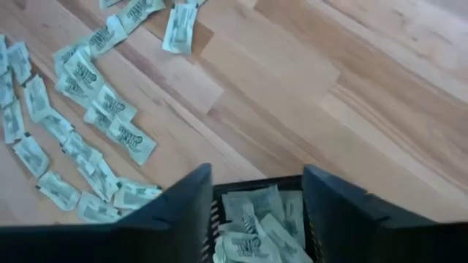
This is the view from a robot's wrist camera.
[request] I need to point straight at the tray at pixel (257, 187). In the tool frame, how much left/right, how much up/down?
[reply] right: 0.008 metres; down: 0.076 metres
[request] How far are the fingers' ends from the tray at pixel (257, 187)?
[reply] 0.128 metres
